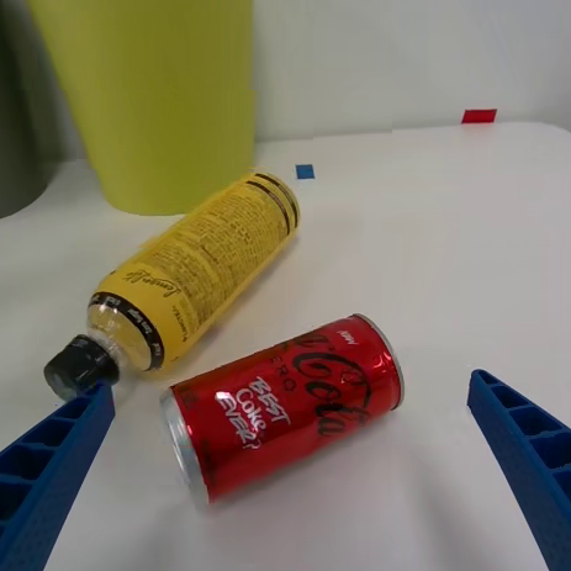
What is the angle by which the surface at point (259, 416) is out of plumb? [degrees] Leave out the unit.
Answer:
53
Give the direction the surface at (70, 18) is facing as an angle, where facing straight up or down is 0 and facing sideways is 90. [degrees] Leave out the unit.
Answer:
80
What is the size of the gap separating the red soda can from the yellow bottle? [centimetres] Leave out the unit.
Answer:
4.8
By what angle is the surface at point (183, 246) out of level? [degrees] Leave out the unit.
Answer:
17
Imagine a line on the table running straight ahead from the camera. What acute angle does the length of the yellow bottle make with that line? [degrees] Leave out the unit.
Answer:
34
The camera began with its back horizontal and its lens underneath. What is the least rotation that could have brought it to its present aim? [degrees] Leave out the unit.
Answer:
53
